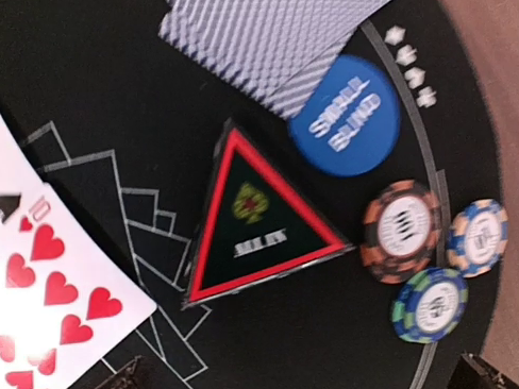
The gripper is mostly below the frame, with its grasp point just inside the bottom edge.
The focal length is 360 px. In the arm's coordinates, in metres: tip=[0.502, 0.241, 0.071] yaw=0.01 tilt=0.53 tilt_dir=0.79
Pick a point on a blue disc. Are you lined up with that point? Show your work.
Blue disc: at (346, 130)
Where the gripper would land: (258, 322)
Error right in the picture ≈ 0.037 m
Error up in the picture ≈ 0.076 m
Picture right, in the arm's axes = (cos(yaw), sin(yaw)) = (cos(0.01), sin(0.01)) = (1.000, 0.010)
Picture up, in the arm's axes = (-sin(yaw), cos(yaw)) = (-0.010, 1.000)
Move = error right × picture right + error up × picture up = 0.037 × (1.000, 0.010) + 0.076 × (-0.010, 1.000) = (0.036, 0.076) m
Target = tip + move = (0.502, 0.241) + (0.036, 0.076) = (0.538, 0.317) m
Distance to move = √(0.036² + 0.076²) = 0.084 m
Lined up (within 0.02 m)? 0.084 ≥ 0.02, so no
